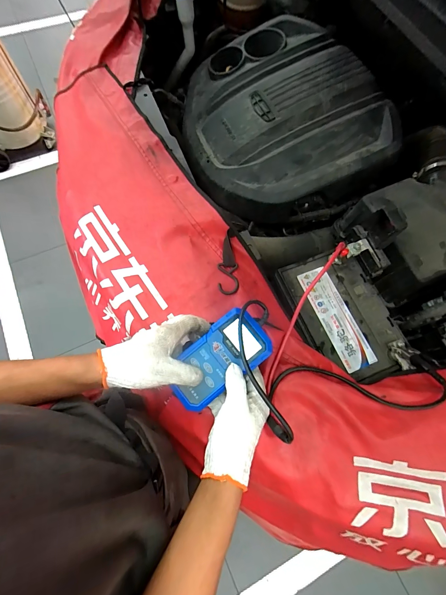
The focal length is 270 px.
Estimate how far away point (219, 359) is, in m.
0.35
